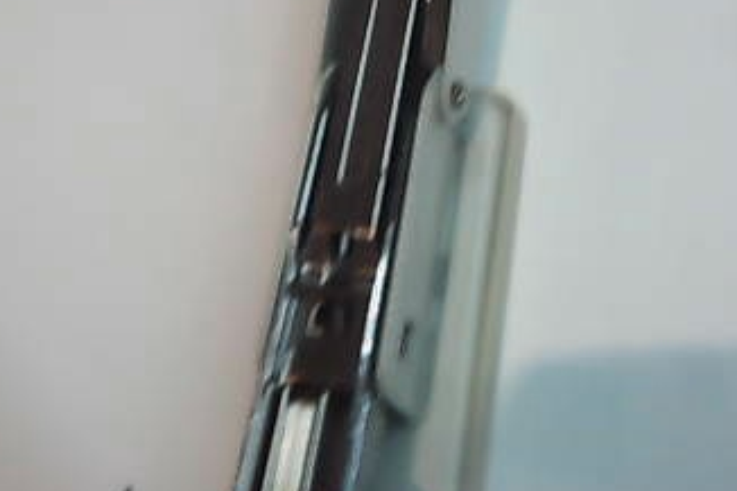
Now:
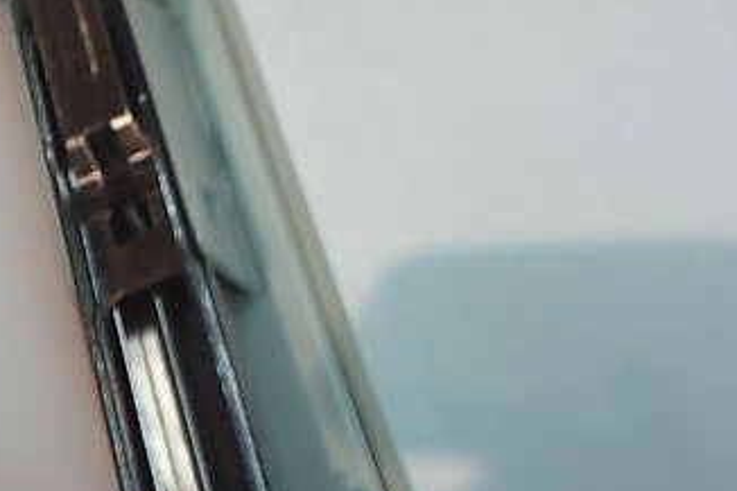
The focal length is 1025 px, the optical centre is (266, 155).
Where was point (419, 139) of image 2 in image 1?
[634, 262]
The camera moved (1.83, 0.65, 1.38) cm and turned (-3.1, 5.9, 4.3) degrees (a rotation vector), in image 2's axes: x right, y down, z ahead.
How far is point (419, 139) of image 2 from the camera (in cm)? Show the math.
Same point in image 1: (634, 262)
Lens distortion: small
With the camera's turn undone = (634, 262) rotated by (3.1, -5.9, -4.3) degrees = (522, 181)
Shift in x = 522 − 419 = 103 px
Pixels from centre = 522 − 266 = 256 px
Depth = (focal length × move right − pixels from centre × move ahead) ÷ shift = (1025 × 1.83 − 256 × 1.38) ÷ 103 = (1875.75 − 353.28) ÷ 103 = 1522.47 ÷ 103 = 14.8 cm
